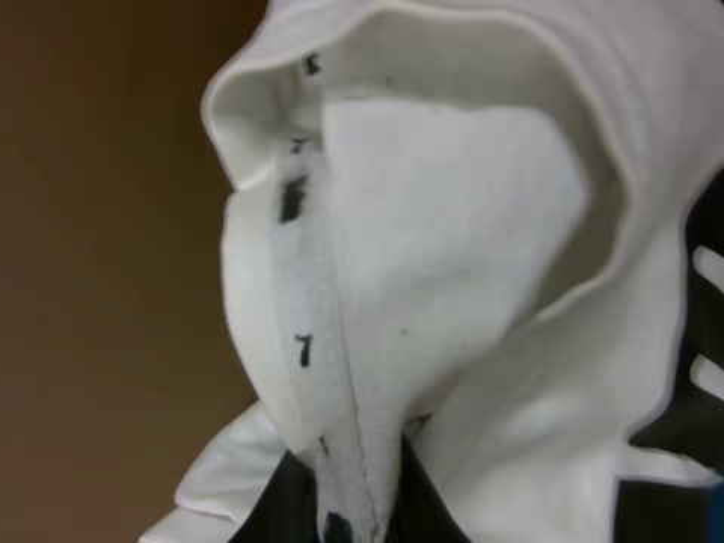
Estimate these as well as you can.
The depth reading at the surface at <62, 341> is 258 millimetres.
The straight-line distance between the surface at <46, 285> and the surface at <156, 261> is 58 millimetres.
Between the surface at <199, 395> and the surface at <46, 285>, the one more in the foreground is the surface at <46, 285>.
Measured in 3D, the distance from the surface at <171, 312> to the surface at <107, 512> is 125 millimetres.
